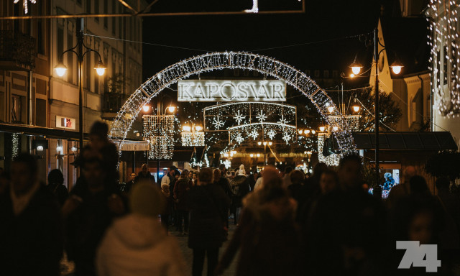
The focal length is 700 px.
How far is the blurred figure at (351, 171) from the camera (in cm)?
701.6
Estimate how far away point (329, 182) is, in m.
9.414
